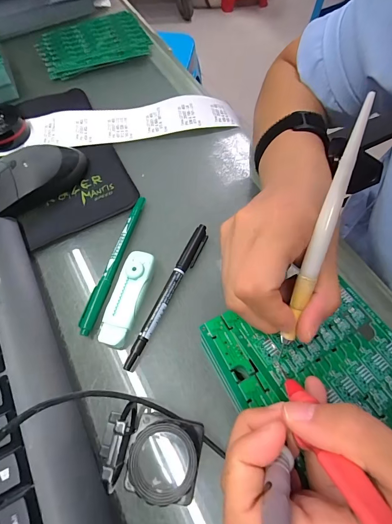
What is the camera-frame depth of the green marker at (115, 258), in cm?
27.2
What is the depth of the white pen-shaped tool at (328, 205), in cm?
16.1
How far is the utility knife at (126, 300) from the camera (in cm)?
25.1
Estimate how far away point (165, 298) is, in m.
0.252
